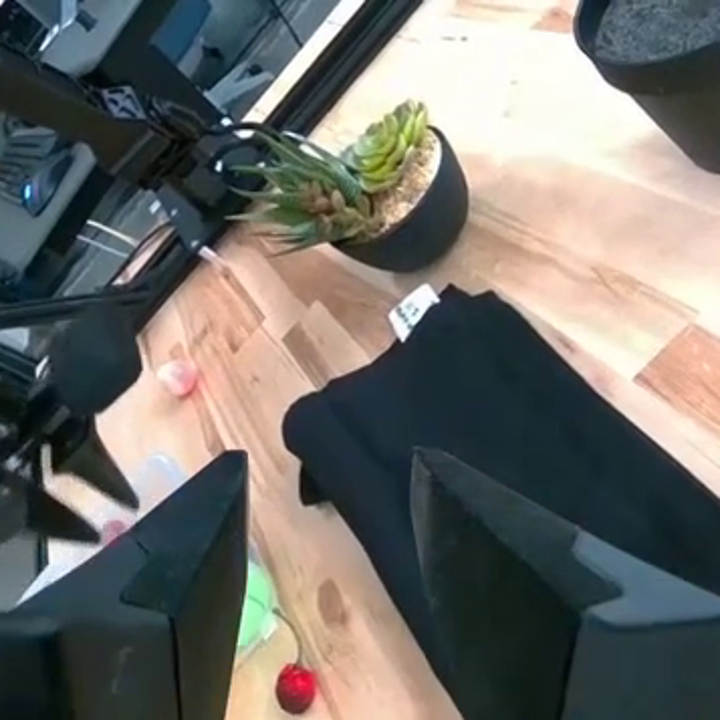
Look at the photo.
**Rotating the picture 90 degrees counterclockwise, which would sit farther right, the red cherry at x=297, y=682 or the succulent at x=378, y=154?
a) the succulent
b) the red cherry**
b) the red cherry

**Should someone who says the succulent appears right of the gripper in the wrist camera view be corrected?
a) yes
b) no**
b) no

